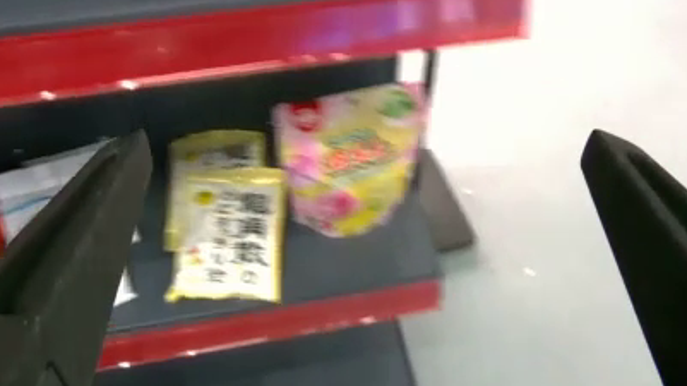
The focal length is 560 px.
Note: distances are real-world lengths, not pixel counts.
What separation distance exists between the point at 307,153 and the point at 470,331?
2.660 feet

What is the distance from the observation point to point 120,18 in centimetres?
33.8

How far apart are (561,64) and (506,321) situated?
35.08 inches

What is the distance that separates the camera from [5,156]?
79.8 cm

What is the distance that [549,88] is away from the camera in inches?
67.80

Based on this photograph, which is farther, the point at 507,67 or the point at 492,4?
the point at 507,67

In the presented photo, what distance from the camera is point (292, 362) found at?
1.047 metres

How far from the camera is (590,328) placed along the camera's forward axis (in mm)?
1313

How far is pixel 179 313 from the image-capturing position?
0.679 meters

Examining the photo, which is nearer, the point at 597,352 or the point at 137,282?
the point at 137,282

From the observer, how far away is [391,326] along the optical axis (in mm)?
1093

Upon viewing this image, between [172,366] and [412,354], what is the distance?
52.1 centimetres

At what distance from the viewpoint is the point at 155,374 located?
3.360 ft

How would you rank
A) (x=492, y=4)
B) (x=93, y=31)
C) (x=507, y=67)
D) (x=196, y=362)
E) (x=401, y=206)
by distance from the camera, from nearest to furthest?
(x=93, y=31) → (x=492, y=4) → (x=401, y=206) → (x=196, y=362) → (x=507, y=67)

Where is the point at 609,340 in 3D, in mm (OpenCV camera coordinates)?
(592, 329, 1299)

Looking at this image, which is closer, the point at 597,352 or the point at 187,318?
the point at 187,318

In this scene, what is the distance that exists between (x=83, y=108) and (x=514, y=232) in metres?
1.061

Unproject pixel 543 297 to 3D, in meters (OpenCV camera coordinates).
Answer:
(0.466, 0.244, 1.349)

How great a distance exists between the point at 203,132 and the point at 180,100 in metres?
0.058

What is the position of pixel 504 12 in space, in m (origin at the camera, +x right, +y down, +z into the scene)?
(0.111, -0.124, 0.389)

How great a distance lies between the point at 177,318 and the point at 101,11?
0.429 metres

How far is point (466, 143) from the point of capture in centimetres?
159.9

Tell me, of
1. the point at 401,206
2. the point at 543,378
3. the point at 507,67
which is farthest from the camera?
the point at 507,67
